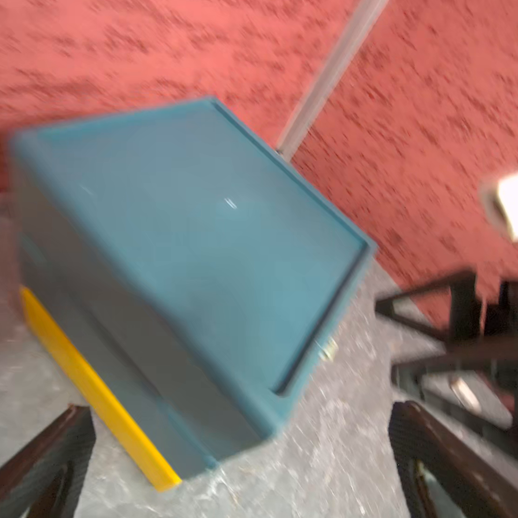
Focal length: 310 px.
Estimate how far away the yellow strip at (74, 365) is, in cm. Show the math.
Actual size ≈ 20.3 cm
Opposite edges: (22, 298), (171, 487)
Size in pixels = √((171 − 22)² + (487 − 298)²) = 241 px
Distance = focal length × actual size / size in pixels = 310 × 20.3 / 241 = 26.1 cm
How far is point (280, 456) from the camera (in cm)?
35.5
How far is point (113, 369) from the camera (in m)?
0.223
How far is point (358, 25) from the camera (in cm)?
62.8
